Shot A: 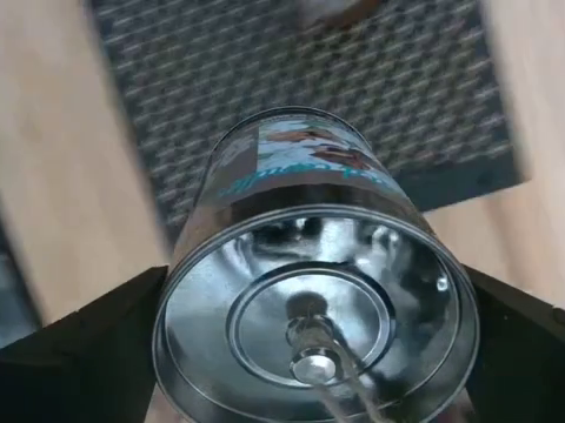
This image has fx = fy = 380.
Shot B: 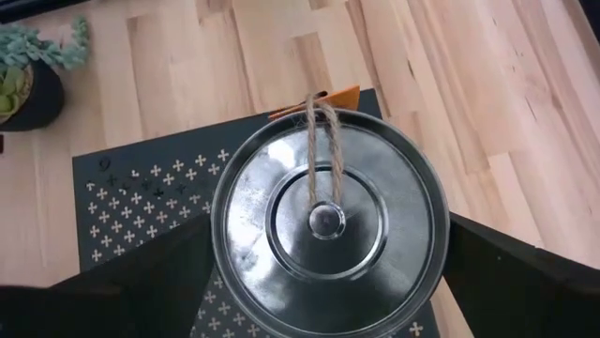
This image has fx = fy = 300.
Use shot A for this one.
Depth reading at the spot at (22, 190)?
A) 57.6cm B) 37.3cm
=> B
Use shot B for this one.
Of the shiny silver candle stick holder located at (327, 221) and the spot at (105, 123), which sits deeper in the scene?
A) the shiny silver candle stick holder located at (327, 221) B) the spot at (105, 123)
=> B
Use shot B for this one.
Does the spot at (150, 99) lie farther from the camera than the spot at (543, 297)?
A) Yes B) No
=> A
